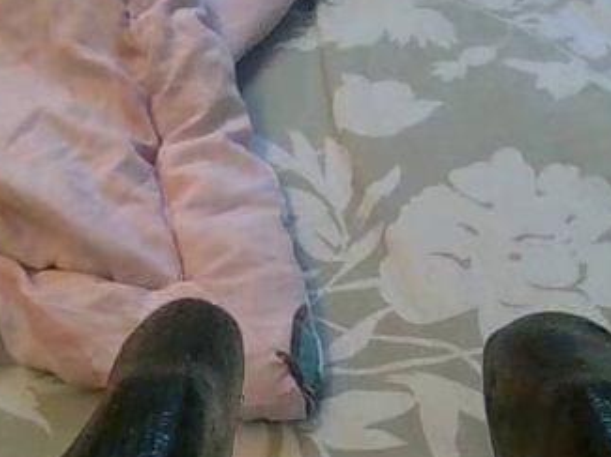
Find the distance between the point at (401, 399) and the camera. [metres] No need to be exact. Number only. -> 0.26
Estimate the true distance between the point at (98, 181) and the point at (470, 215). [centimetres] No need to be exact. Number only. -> 15
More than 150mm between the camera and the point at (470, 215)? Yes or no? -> Yes.
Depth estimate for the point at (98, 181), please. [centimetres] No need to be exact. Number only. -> 31
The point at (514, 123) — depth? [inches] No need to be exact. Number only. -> 14
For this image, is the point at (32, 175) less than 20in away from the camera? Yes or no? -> Yes.
